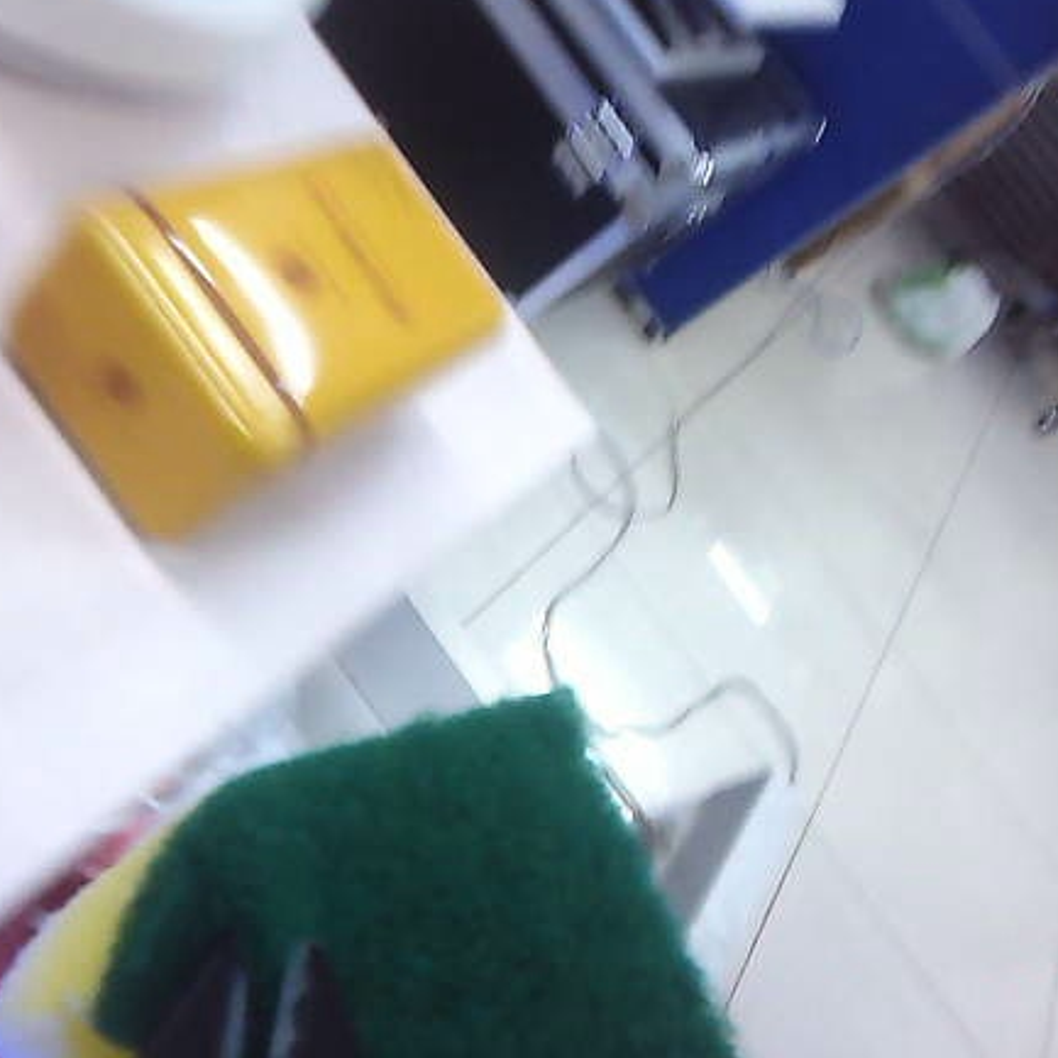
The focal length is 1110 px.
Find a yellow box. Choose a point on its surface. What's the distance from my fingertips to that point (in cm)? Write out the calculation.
Where the fingertips would meet: at (267, 960), depth ≈ 9.5 cm
Yellow box: at (211, 323), depth ≈ 27.8 cm
Ahead = object depth − fingertip depth = 27.8 − 9.5 = 18.3 cm
Right of the fingertips ≈ -3.2 cm
Down from the fingertips ≈ -8.6 cm
Distance = √(ahead² + right² + down²) = √(18.3² + (-3.2)² + (-8.6)²) = 20.5 cm
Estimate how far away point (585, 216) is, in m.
1.521
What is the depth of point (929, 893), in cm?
185.5
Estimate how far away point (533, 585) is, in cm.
159.4
